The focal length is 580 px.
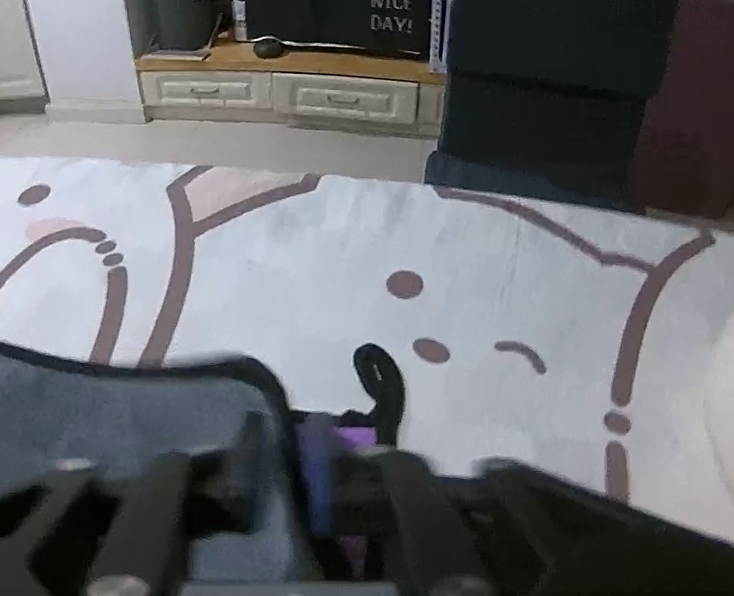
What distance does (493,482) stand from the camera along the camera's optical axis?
0.281 feet

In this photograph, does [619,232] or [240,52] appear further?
[240,52]

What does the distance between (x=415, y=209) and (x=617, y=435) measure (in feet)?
0.591

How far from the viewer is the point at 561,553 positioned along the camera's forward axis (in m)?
0.064

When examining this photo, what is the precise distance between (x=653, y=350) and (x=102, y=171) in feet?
1.209

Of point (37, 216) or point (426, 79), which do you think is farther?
point (426, 79)

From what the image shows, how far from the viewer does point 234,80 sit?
1.831m

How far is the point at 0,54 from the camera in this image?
182.3 centimetres

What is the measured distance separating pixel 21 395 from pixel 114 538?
0.205m

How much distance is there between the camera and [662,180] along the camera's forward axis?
1.621m

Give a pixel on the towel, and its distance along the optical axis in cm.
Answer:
(41,426), 21.7 cm

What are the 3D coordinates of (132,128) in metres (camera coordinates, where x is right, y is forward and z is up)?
(-0.850, 1.937, 0.630)

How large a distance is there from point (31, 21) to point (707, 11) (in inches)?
87.47

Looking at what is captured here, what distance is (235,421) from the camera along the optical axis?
22.8 centimetres

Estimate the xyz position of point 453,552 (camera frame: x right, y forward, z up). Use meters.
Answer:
(0.011, 0.065, -0.031)

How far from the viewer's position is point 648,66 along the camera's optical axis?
2.772 ft

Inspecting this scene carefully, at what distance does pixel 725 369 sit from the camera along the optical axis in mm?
230

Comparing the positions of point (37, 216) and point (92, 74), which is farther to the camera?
point (92, 74)
